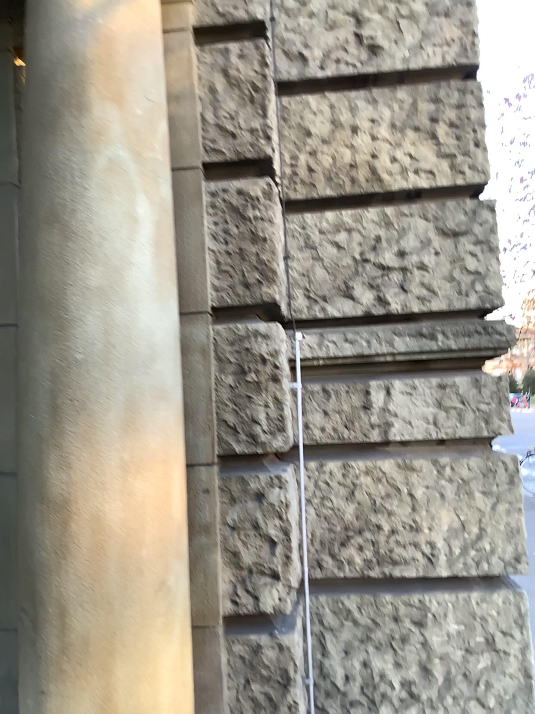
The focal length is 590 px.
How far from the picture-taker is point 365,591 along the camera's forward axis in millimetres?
2289

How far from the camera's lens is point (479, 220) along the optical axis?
2375mm

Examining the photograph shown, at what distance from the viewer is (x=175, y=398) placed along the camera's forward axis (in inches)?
58.4

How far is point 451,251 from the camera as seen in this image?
2.38 metres

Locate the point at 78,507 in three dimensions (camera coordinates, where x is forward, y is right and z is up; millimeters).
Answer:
(1336, -425, -357)

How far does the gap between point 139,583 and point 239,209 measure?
1.25m

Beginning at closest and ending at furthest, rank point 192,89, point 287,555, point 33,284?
point 33,284 < point 287,555 < point 192,89

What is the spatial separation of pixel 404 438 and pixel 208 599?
37.7 inches

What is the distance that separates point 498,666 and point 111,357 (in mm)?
1868

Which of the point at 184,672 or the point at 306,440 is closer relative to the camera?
the point at 184,672

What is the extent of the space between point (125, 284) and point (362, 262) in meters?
1.24

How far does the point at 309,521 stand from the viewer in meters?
2.31

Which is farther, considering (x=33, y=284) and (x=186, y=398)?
(x=186, y=398)

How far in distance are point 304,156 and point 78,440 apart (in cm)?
161

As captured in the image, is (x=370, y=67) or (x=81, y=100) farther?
(x=370, y=67)

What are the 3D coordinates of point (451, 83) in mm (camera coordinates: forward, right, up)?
(2434, 761, 1092)

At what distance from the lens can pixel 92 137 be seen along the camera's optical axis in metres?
1.44

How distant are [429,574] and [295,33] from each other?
2272 mm

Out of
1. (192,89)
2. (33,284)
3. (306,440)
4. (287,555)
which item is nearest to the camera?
(33,284)

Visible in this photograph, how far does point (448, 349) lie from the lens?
2291 mm

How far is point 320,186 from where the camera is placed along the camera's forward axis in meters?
2.46

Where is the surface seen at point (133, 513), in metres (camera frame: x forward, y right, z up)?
(1.37, -0.31, -0.38)

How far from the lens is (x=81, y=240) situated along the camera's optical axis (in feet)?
4.61
